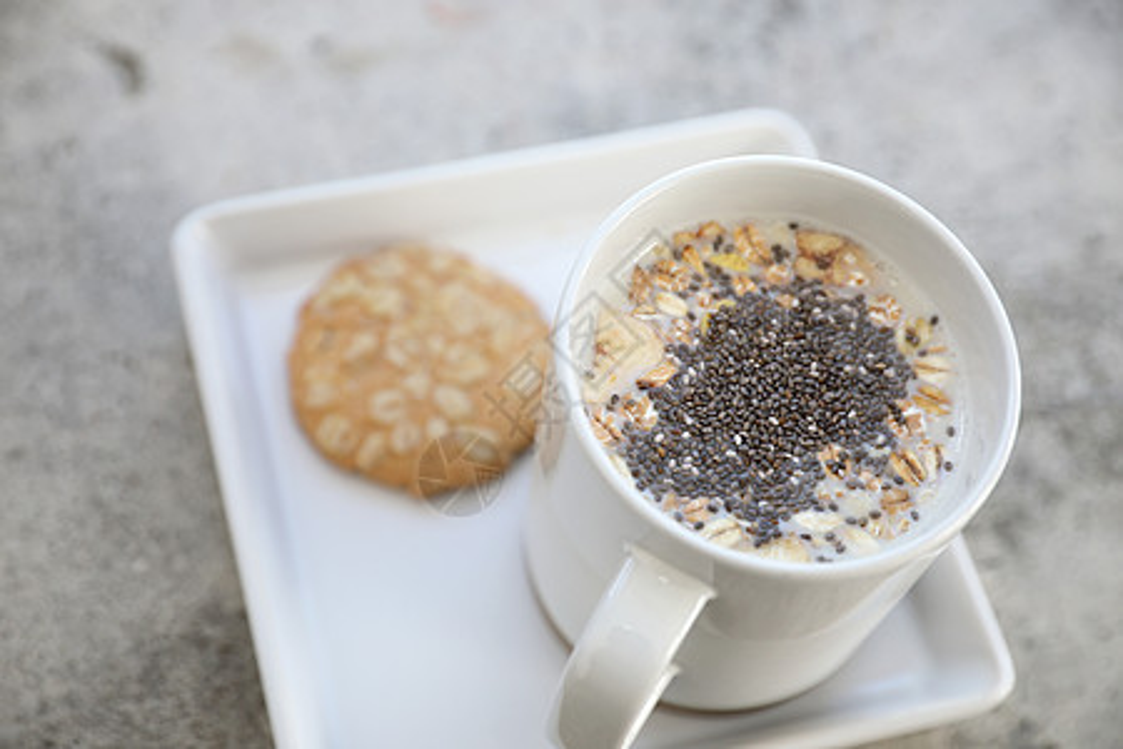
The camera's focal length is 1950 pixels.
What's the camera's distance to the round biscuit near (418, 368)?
49.3 centimeters
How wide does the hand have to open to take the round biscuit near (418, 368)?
6.4 centimeters
